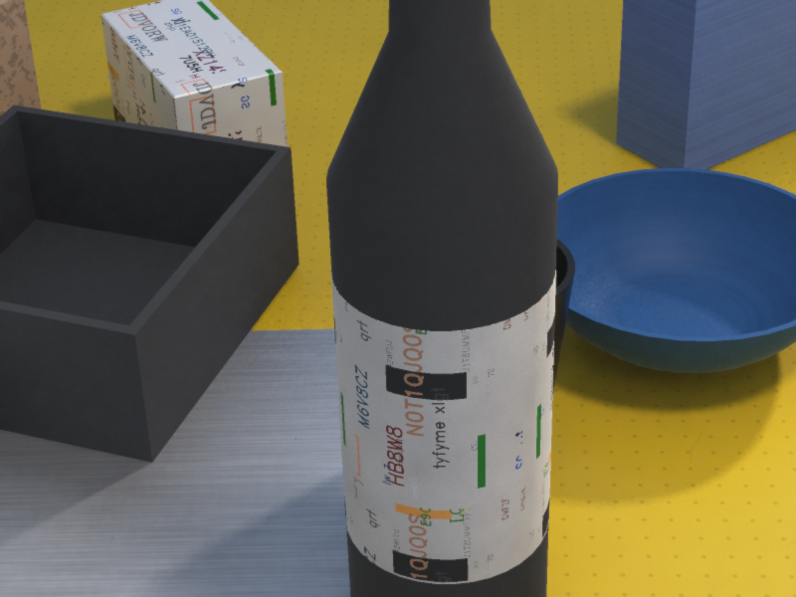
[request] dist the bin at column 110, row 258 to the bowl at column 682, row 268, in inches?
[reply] 11.3 in
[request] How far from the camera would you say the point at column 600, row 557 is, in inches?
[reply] 27.0 in
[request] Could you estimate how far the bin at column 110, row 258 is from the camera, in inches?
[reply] 34.2 in
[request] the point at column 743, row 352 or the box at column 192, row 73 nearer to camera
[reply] the point at column 743, row 352
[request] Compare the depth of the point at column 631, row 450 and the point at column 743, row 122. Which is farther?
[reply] the point at column 743, row 122
